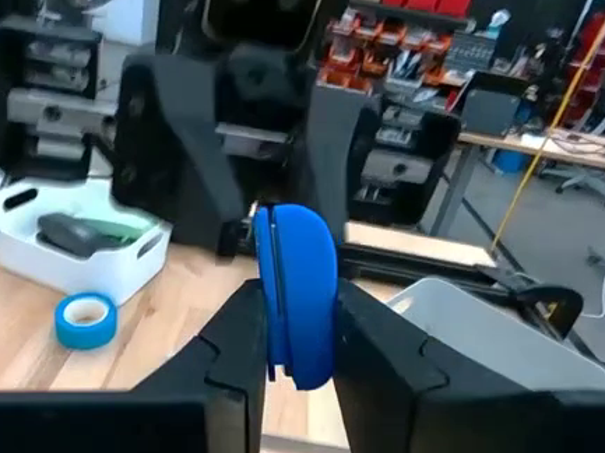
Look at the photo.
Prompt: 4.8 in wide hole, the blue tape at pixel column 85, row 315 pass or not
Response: Yes.

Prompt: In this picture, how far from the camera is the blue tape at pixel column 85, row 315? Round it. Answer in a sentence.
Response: Measured from the camera, the blue tape at pixel column 85, row 315 is 0.47 m away.

